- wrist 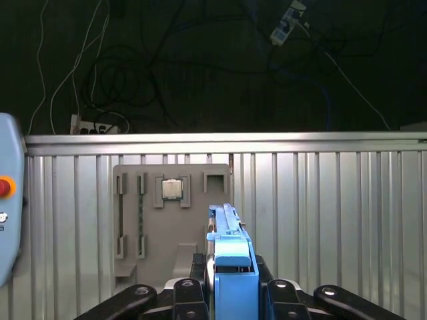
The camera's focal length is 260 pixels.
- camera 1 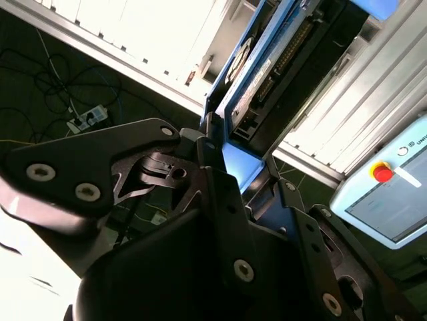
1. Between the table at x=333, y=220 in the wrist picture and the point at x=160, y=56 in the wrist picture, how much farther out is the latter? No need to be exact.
around 83 centimetres
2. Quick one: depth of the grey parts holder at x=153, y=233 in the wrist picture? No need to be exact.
around 47 centimetres
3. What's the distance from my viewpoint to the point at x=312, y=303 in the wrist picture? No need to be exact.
around 11 centimetres
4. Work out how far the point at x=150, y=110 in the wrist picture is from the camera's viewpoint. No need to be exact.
around 132 centimetres
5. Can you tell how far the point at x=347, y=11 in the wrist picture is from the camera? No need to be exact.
around 135 centimetres
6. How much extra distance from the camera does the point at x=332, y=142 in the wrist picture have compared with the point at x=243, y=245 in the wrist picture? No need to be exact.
around 35 centimetres
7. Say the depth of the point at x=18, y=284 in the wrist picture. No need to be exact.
around 47 centimetres
